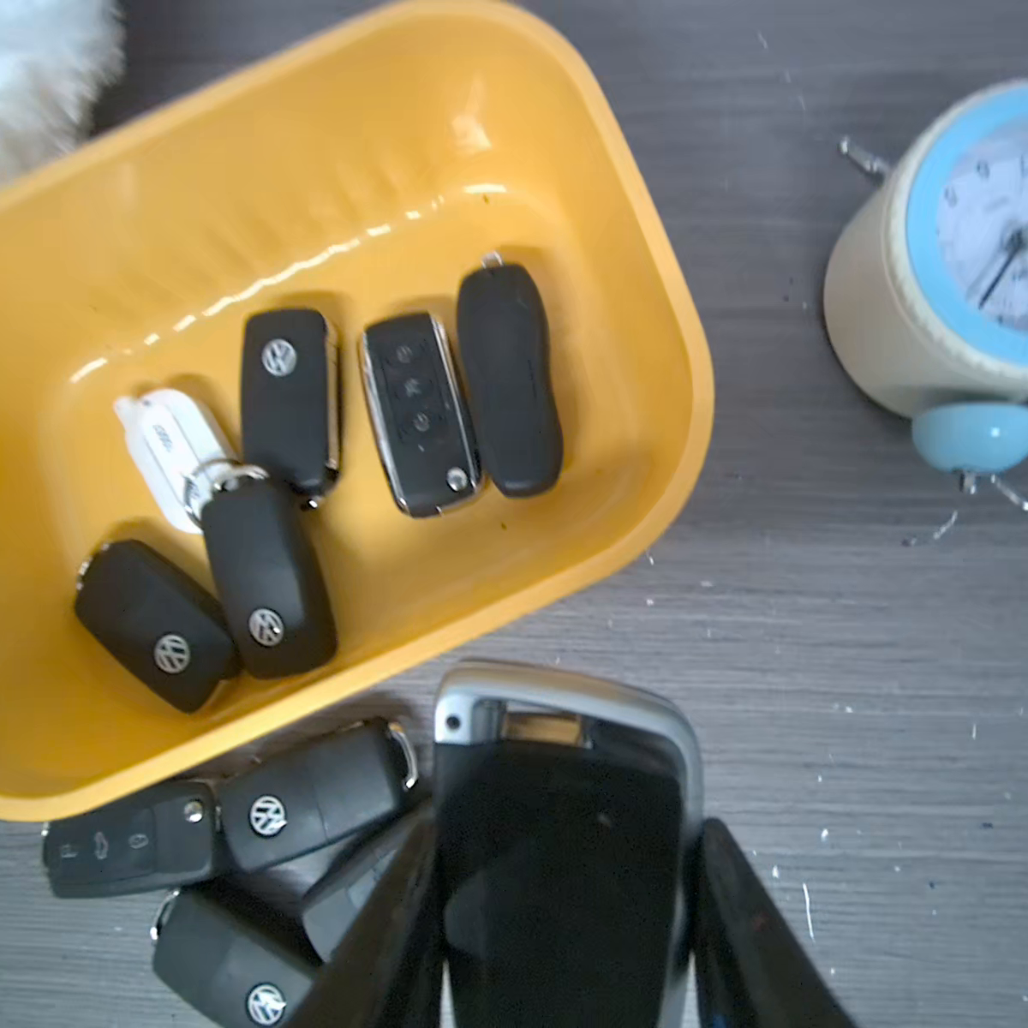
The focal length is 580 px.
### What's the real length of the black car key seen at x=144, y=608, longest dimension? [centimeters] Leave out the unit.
6.3

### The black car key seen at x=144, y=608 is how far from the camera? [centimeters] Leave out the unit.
19.9

